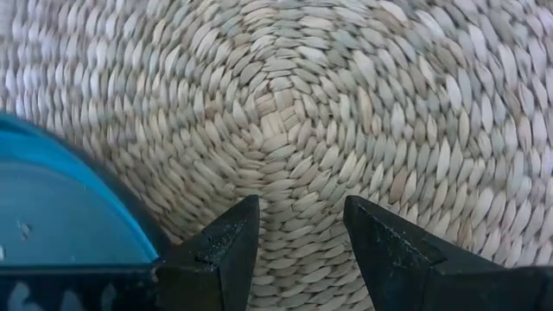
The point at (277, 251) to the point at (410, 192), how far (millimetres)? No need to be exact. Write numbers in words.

fifty-nine millimetres

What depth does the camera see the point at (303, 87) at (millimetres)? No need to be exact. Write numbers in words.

one hundred eleven millimetres

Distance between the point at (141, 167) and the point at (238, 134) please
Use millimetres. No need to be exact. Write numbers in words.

forty-five millimetres

